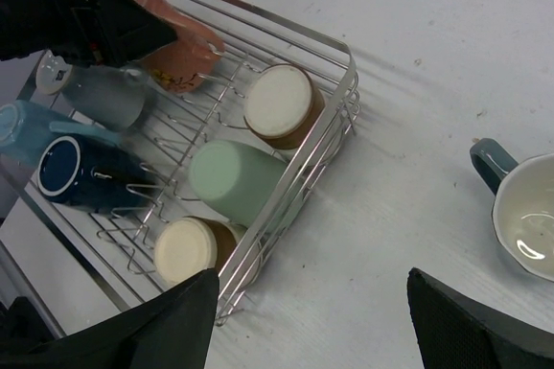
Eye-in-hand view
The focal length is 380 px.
Which item is farther from the fingertips of the robot's gripper, the navy mug or the rack at pixel (x=261, y=39)?
A: the rack
B: the navy mug
A
On the image's horizontal axis, does the navy mug fall left or right of the pale green handleless tumbler?
A: right
B: left
B
In the image, is the rack at pixel (x=261, y=39) up or down from the pale green handleless tumbler?
A: down
B: up
B
Is the pale green handleless tumbler closer to the camera than the rack at pixel (x=261, y=39)? Choose closer if so, farther if not.
A: closer
B: farther
A
